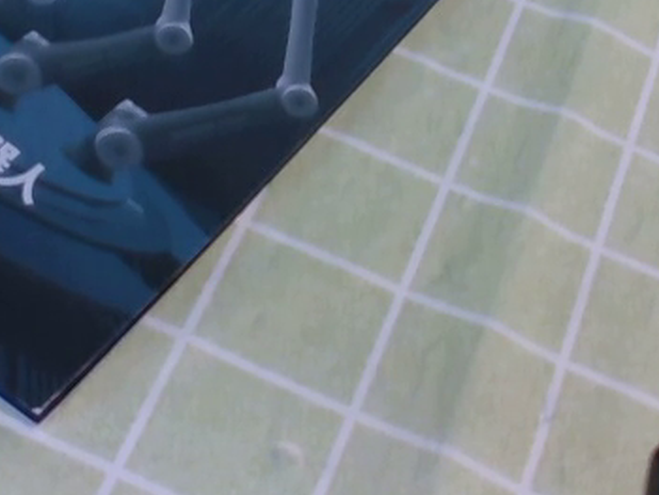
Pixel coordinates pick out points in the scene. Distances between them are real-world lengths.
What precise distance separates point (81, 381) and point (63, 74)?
0.299 ft

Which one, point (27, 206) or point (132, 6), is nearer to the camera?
point (27, 206)

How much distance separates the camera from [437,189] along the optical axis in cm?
33.4

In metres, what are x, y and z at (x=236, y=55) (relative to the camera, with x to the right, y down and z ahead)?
(-0.028, -0.057, 0.337)

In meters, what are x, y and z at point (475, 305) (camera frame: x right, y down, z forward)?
(0.040, 0.016, 0.318)

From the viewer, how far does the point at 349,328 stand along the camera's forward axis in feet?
1.007

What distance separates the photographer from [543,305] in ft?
1.059

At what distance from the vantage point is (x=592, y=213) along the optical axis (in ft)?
1.120

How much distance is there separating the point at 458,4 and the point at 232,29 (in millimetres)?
77

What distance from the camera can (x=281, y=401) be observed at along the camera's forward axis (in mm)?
293

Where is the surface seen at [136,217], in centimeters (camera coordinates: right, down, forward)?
(-5.2, -0.8, 30.5)

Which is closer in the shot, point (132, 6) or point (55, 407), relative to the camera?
point (55, 407)

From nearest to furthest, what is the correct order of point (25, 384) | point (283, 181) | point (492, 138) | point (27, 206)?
point (25, 384), point (27, 206), point (283, 181), point (492, 138)

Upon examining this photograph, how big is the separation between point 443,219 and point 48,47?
0.124 meters

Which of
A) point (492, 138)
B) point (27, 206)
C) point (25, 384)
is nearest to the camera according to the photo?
point (25, 384)

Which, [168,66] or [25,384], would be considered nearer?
[25,384]

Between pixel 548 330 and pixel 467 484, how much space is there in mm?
52

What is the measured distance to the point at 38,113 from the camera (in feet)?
1.024

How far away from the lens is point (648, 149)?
35.8cm

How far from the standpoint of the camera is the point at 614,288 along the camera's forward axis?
33.1cm

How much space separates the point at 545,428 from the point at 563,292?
4.2cm

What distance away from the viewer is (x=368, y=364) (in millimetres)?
303
